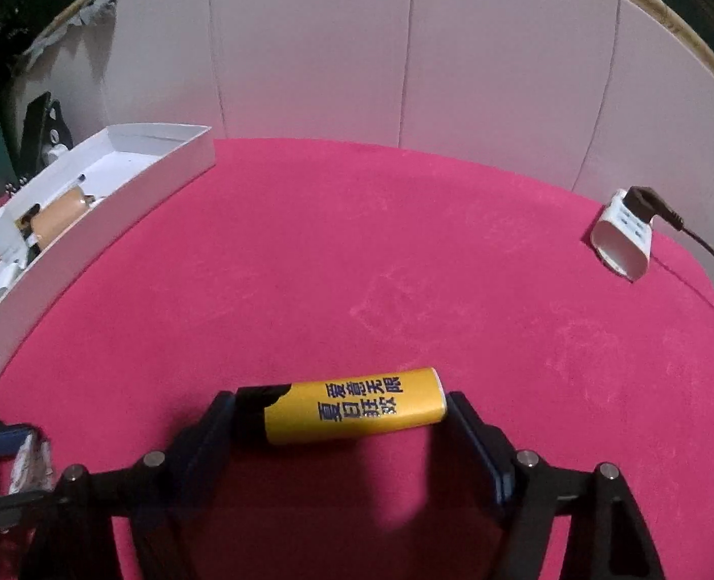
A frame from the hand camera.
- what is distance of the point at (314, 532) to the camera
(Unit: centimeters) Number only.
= 8.4
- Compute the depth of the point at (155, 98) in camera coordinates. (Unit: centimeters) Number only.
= 26.9
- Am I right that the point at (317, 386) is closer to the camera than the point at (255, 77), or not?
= yes
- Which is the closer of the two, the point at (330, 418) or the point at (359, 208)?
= point at (330, 418)
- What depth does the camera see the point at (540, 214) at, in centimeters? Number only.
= 21.9
